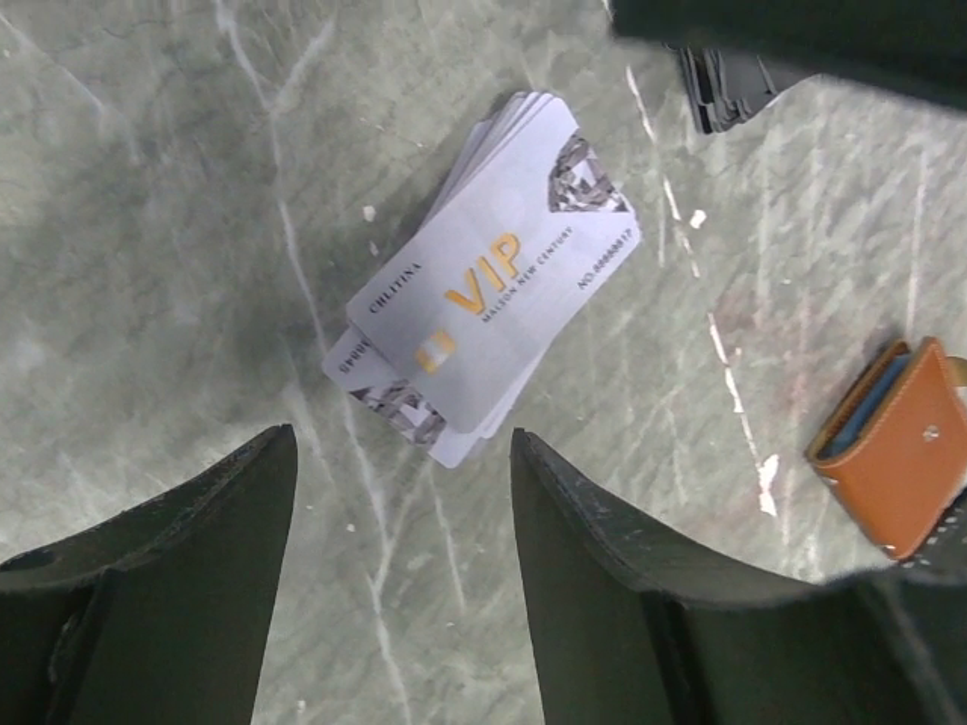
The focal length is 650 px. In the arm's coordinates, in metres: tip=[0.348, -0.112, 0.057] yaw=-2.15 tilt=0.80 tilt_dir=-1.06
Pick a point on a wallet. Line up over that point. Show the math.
Wallet: at (895, 444)
Going straight down, the gripper lands at: (338, 397)
Error right in the picture: about 0.267 m
Error up in the picture: about -0.045 m
Picture right, in the arm's axes = (cos(yaw), sin(yaw)) = (cos(-2.15), sin(-2.15)) = (-0.547, -0.837)
Picture up, in the arm's axes = (-sin(yaw), cos(yaw)) = (0.837, -0.547)
Move = error right * picture right + error up * picture up = 0.267 * (-0.547, -0.837) + (-0.045) * (0.837, -0.547) = (-0.184, -0.199) m
Goal = tip + move = (0.348, -0.112) + (-0.184, -0.199) = (0.164, -0.311) m
Distance to move = sqrt((-0.184)^2 + (-0.199)^2) = 0.271 m
Already lined up (within 0.02 m)? 0.271 >= 0.02, so no
